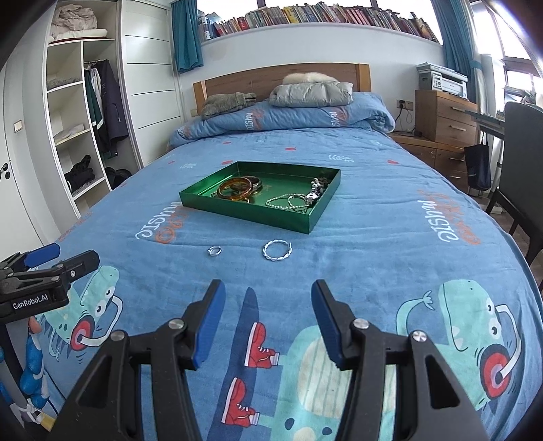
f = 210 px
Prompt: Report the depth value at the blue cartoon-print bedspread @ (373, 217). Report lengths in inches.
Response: The blue cartoon-print bedspread @ (373, 217) sits about 12.9 inches away.

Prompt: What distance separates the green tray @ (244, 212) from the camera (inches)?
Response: The green tray @ (244, 212) sits about 14.0 inches away.

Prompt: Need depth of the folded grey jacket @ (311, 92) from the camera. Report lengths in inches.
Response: 42.5 inches or so.

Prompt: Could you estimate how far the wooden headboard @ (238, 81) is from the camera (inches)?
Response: It's roughly 58.2 inches from the lens.

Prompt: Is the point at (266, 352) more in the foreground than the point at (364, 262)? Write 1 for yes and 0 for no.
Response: 1

